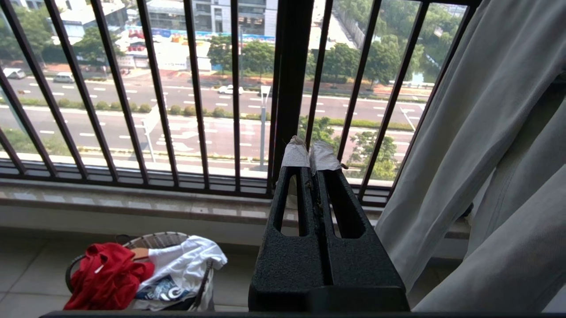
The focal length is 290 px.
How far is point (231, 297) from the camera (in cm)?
118.2
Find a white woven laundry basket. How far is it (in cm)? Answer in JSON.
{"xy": [152, 241], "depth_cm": 98.8}
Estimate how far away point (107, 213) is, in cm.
116.6
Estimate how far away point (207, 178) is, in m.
1.149
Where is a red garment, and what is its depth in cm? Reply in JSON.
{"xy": [106, 276], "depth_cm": 76.6}
